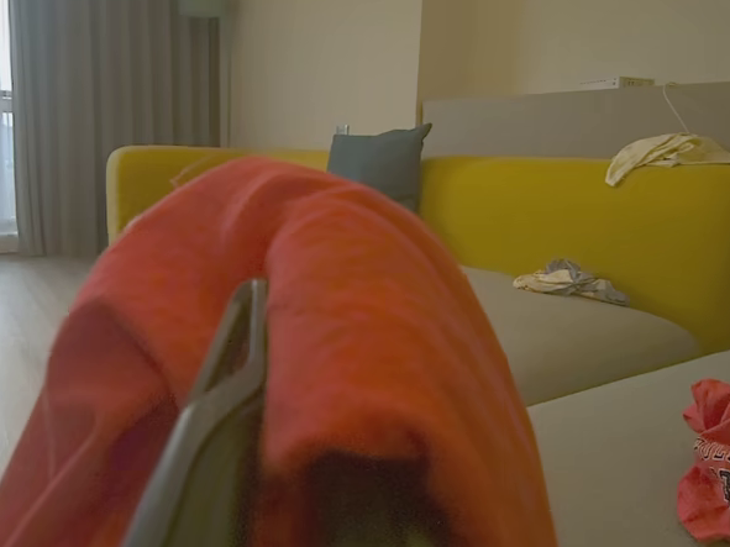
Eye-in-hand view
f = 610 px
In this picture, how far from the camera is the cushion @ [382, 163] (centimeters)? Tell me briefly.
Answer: Close to 199 cm.
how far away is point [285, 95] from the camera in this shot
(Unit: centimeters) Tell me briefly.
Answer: Looks like 329 cm.
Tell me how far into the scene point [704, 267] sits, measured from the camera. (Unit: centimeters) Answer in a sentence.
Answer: It's roughly 134 cm from the lens.
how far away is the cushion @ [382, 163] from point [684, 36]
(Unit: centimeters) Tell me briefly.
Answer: ~102 cm
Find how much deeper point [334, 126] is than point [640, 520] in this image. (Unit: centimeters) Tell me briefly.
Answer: 242 cm more distance.
